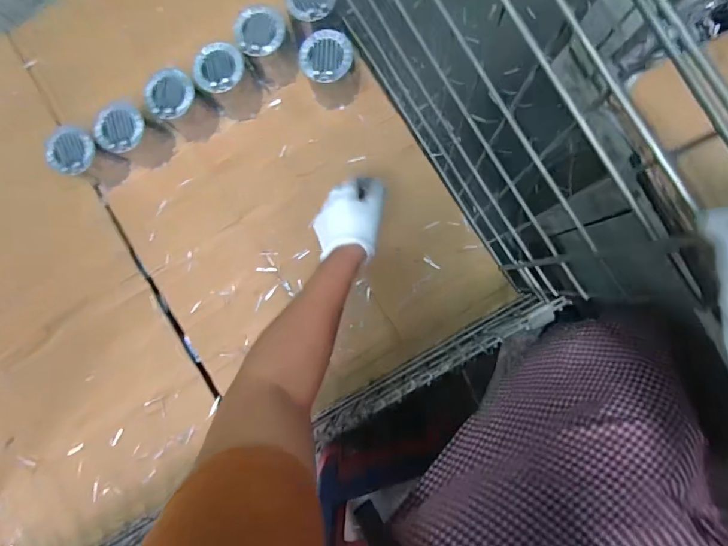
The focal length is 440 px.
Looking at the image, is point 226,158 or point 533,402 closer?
point 533,402

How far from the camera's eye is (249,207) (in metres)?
0.859

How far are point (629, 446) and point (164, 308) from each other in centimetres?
78.4

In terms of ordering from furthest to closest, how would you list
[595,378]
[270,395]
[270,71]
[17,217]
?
[17,217] → [270,71] → [595,378] → [270,395]

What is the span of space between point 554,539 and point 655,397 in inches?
7.34

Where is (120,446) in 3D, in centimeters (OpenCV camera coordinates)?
(-47.2, 33.5, 85.8)

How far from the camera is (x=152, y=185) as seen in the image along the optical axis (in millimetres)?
846

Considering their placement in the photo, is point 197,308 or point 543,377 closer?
point 543,377

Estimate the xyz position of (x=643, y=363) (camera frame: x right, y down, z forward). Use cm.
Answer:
(31.6, 10.2, 50.1)

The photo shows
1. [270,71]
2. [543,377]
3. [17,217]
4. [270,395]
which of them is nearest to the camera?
[270,395]

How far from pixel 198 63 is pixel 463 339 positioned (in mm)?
628

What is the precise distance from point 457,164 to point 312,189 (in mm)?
366

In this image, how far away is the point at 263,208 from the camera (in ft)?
2.815

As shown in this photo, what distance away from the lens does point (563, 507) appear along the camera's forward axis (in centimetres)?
41.3

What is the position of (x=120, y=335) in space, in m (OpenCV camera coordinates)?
(-0.480, 0.123, 0.872)

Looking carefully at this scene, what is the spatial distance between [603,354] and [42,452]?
1030 millimetres

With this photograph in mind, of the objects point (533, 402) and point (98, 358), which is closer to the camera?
point (533, 402)

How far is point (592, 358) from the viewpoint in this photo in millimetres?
536

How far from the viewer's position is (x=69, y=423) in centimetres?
87.9

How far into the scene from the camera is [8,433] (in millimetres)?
881

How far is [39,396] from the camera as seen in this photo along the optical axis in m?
0.894

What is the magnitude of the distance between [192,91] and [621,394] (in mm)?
761

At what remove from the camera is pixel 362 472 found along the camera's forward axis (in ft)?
3.516
